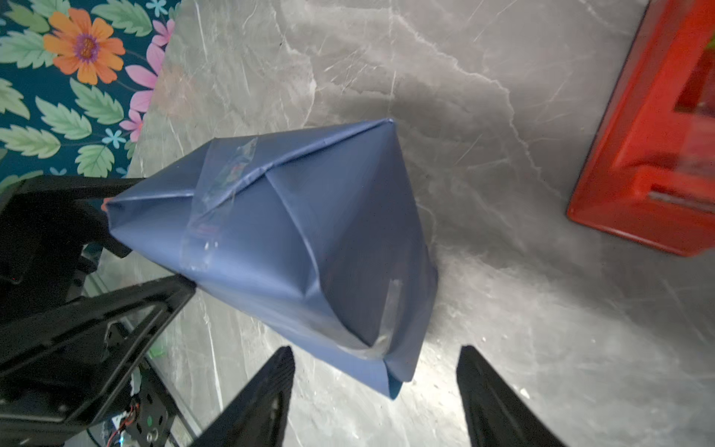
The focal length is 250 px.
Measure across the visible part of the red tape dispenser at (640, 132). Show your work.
Real span ~ 12.8 cm
Edge pixels: (640, 25), (640, 243)
Apparent span = 243 - 25 = 218 px
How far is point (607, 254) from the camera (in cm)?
15.7
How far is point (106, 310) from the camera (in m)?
0.109
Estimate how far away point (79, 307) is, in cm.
10.5
